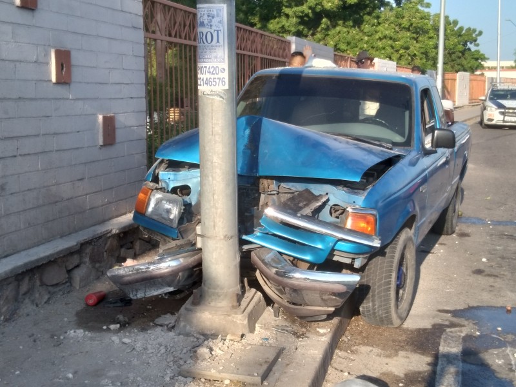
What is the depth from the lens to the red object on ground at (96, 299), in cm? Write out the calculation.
Opposite edges: (84, 300), (105, 296)
Actual size across the view ≈ 17.1 cm
Size in pixels = sqrt((105 - 84)^2 + (300 - 296)^2) = 21 px
Focal length ≈ 630 px
Distance from the camera = focal length * actual size / size in pixels = 630 * 17.1 / 21 = 513.0 cm
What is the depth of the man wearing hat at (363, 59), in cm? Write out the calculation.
Opposite edges: (355, 59), (373, 59)
Actual size across the view ≈ 29.1 cm
Size in pixels = 373 - 355 = 18 px
Distance from the camera = focal length * actual size / size in pixels = 630 * 29.1 / 18 = 1018.5 cm
